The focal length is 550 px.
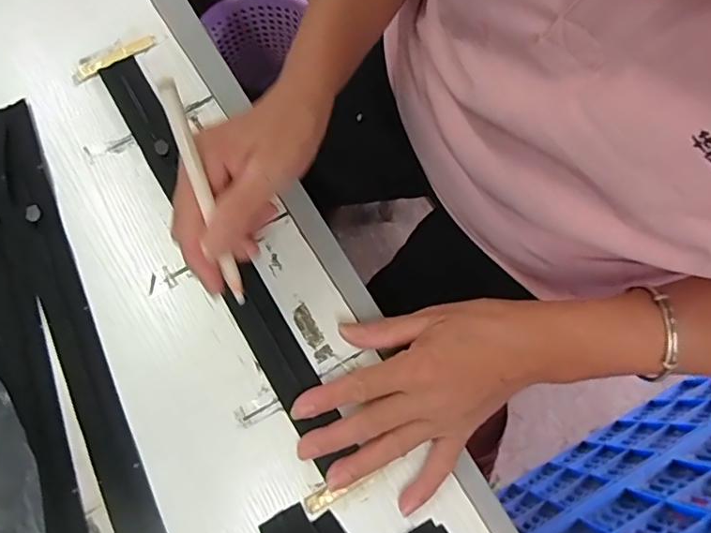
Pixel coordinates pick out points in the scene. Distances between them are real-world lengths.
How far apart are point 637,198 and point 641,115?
4.3 centimetres

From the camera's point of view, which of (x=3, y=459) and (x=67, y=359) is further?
(x=67, y=359)

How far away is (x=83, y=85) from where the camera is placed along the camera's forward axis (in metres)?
0.415

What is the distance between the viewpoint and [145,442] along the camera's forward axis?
14.04 inches

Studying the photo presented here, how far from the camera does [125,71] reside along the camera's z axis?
1.391 feet

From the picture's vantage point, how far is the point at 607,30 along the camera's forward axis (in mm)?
235

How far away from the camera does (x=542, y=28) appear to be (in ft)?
0.843

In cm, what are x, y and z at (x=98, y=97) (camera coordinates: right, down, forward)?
(-20.2, -13.2, 41.4)

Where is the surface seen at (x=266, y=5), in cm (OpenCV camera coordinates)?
(-16.6, -48.1, 99.0)

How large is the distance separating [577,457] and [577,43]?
0.930m

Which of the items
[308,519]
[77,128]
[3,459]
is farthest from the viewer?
[77,128]

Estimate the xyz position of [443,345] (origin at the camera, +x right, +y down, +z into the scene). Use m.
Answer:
(0.053, 0.049, 0.346)

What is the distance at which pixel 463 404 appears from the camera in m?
0.345

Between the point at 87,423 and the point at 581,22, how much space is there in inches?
14.58

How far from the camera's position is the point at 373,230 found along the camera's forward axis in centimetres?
115.9

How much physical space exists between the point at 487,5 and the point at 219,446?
0.308 metres

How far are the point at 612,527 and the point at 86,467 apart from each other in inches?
25.18

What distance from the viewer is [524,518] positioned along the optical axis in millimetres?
871

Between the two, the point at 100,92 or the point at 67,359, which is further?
the point at 100,92

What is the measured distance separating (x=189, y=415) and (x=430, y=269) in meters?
0.293

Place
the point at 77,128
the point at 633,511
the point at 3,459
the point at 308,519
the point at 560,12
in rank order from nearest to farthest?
the point at 560,12
the point at 3,459
the point at 308,519
the point at 77,128
the point at 633,511

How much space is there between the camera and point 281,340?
381mm

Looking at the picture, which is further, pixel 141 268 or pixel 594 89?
pixel 141 268
